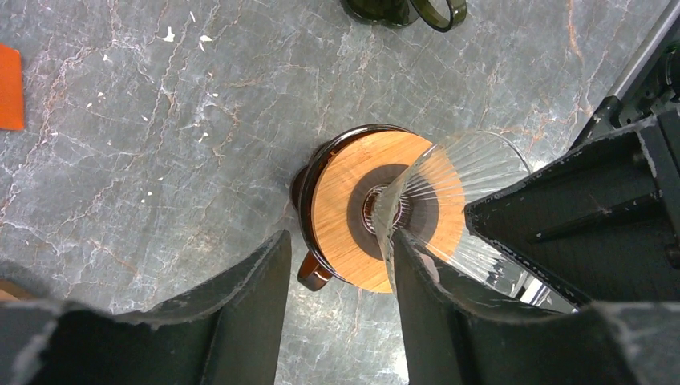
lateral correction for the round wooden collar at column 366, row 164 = Right
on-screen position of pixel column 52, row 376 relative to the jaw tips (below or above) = Below
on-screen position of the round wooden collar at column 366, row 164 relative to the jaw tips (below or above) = Above
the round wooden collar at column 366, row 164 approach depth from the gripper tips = 64 millimeters
